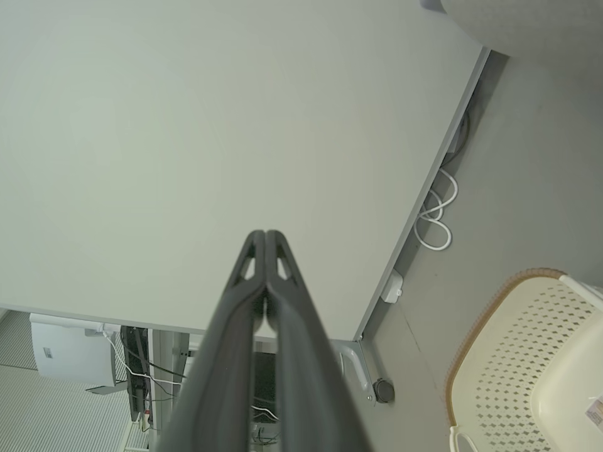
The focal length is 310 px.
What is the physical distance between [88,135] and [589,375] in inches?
38.00

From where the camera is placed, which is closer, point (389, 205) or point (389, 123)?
point (389, 123)

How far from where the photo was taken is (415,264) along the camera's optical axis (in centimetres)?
90.5

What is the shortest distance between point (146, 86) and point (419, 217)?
2.475 feet

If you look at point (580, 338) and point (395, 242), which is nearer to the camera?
point (580, 338)

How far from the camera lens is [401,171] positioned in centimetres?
75.6

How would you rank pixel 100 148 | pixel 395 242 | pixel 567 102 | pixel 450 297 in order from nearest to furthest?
pixel 567 102 → pixel 100 148 → pixel 450 297 → pixel 395 242

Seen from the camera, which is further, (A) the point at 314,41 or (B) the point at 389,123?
(B) the point at 389,123

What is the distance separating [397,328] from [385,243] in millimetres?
276

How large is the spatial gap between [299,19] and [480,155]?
487mm

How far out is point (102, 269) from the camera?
2.583ft

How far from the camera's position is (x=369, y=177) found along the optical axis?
0.752 meters

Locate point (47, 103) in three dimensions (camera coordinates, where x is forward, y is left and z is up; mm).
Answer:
(571, 526, 256)

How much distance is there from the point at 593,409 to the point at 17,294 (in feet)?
4.183

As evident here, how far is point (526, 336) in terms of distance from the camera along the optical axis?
1.537 ft

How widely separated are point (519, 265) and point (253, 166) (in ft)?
1.832

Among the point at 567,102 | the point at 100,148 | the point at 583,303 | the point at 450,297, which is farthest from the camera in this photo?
the point at 450,297

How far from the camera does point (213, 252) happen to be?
0.804 meters

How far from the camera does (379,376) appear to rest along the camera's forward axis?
99.5 cm

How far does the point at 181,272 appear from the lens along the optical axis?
2.708 feet

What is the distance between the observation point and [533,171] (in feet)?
1.943

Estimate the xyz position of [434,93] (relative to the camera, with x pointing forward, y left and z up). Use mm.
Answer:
(675, -281, 282)

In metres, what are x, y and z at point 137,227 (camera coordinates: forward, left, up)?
(0.742, 0.418, -0.004)
